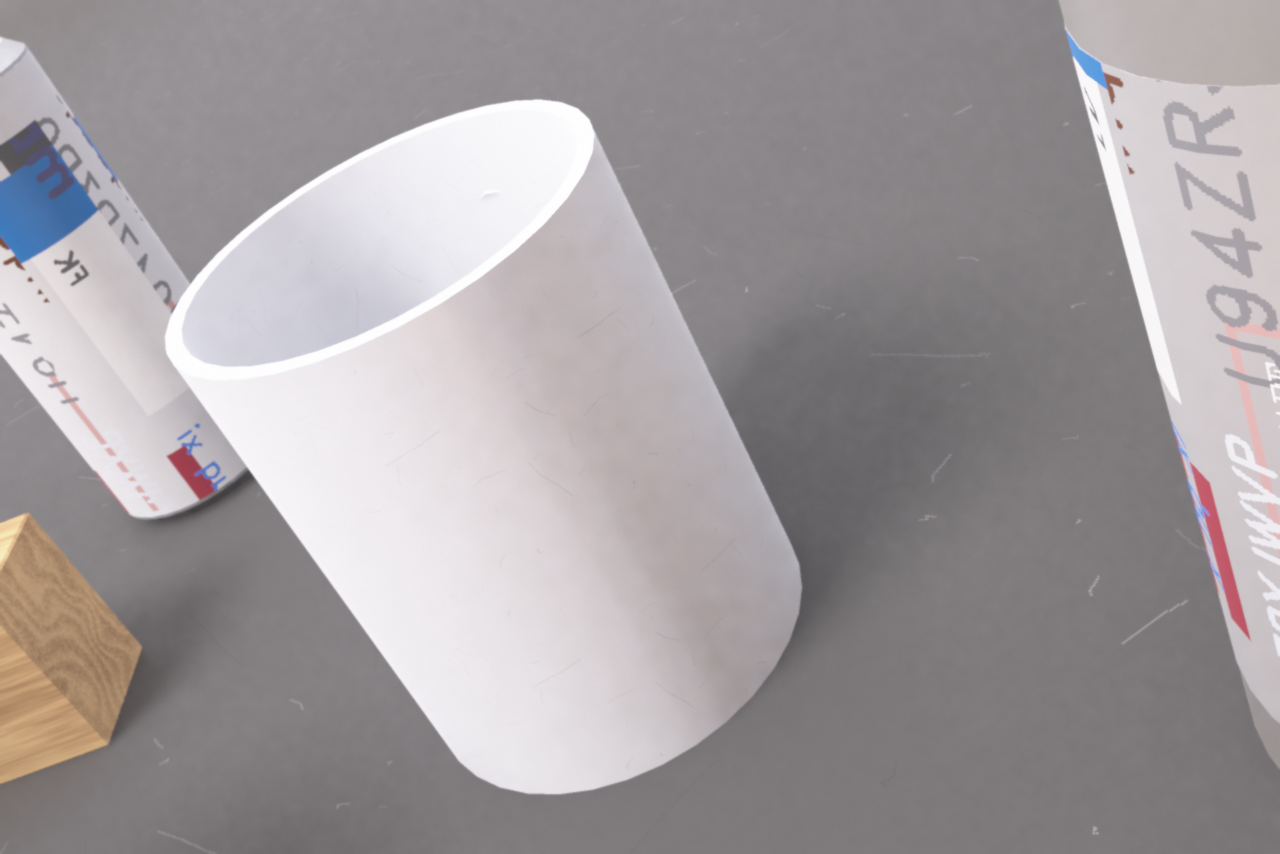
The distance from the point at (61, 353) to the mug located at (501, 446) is 8 in.
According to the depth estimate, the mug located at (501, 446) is 9 in from the camera.
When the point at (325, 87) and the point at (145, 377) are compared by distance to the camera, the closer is the point at (145, 377).
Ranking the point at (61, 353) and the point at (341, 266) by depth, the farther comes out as the point at (61, 353).
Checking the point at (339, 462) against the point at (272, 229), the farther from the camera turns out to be the point at (272, 229).
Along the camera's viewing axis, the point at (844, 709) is 11 in out.
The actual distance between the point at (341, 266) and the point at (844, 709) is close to 5 in.
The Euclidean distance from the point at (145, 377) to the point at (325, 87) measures 14 in.
